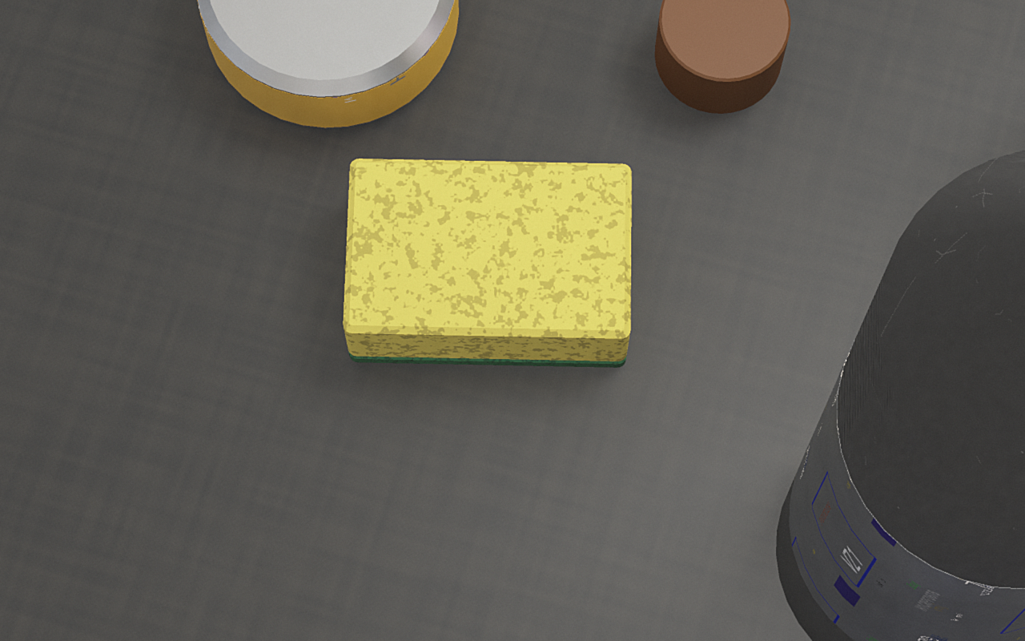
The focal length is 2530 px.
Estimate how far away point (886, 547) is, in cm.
64.8
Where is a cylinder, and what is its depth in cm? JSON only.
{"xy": [721, 50], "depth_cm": 81.5}
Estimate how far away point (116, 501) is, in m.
0.799
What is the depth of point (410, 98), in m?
0.834
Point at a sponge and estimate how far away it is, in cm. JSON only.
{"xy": [488, 263], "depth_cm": 78.7}
